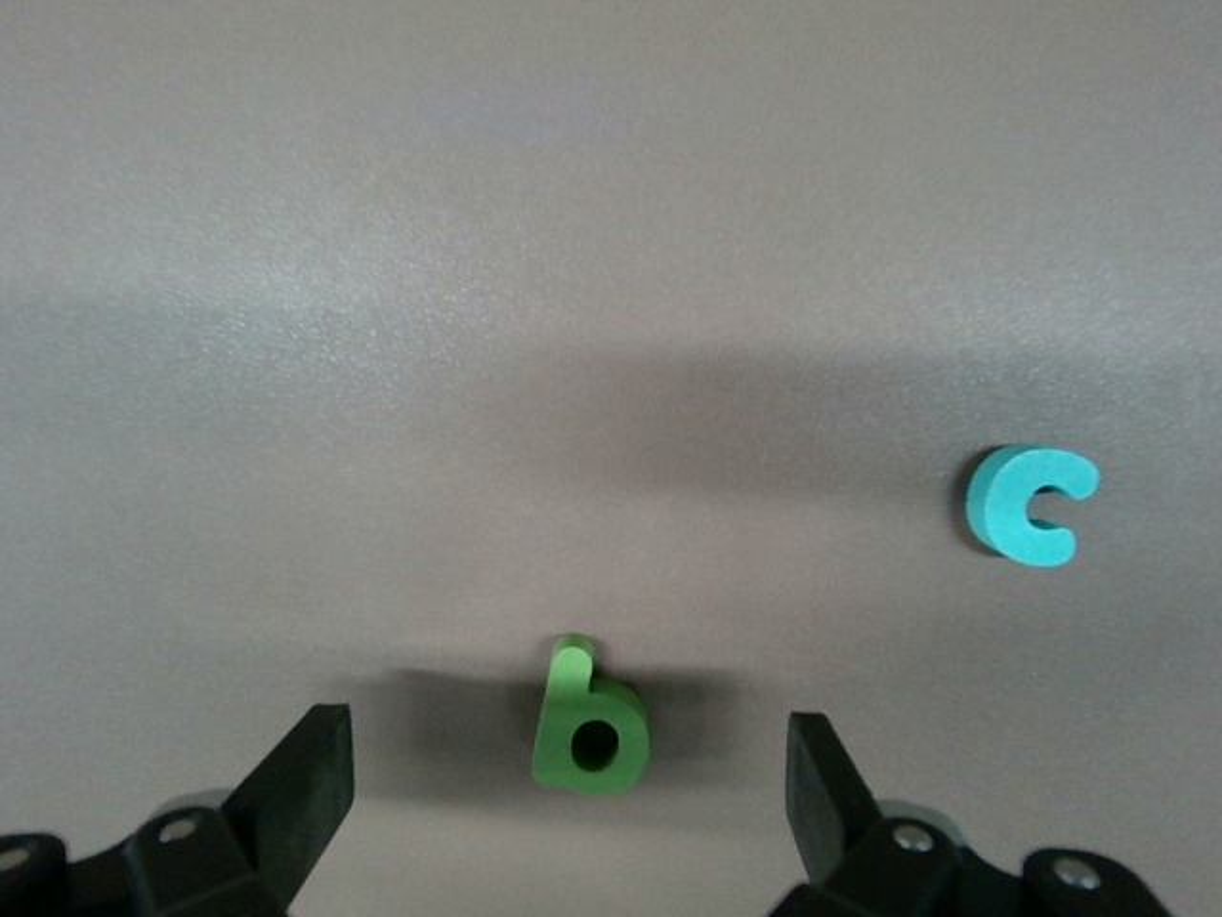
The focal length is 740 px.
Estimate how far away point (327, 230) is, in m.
0.15
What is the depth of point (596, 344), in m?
0.16
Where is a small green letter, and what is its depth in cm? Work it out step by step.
Pixel: (592, 744)
Endpoints: (542, 706), (647, 727)
Apparent size = √((647 − 542)² + (727 − 706)²) = 107 px
Real size ≈ 2.3 cm
Depth = focal length × real size / apparent size = 740 × 2.3 / 107 = 15.9 cm
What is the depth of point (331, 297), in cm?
15.5
